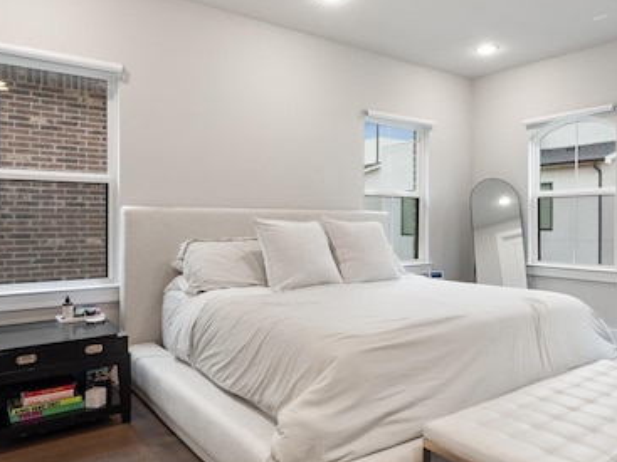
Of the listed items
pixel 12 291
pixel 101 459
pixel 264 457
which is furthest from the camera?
pixel 12 291

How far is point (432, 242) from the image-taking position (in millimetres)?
5141

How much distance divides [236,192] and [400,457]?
2623 mm

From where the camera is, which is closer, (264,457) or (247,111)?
(264,457)

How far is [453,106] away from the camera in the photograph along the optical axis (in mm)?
5299

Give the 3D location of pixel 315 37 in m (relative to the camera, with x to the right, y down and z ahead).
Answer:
(0.07, -1.70, 4.34)

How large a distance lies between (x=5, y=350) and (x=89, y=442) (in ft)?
2.02

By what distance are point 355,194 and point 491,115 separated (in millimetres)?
1925

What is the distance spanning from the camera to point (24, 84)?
3.32 m

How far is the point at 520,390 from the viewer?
2075mm

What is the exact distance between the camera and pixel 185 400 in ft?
8.05

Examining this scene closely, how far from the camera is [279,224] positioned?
3.38 meters

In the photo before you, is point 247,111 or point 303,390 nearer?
point 303,390

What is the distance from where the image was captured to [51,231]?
11.2ft

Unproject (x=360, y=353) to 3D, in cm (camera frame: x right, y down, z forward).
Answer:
(20, 45, 182)

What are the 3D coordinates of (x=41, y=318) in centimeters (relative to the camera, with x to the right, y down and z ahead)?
(-165, 54, 327)

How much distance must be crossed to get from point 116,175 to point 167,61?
2.94 feet

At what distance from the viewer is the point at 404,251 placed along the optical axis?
5.08m

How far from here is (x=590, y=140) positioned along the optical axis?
4450 mm

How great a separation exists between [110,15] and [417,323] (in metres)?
2.91

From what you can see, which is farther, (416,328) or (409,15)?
(409,15)

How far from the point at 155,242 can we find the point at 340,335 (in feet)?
6.32

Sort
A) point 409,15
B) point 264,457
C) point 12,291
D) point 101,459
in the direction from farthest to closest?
point 409,15 → point 12,291 → point 101,459 → point 264,457
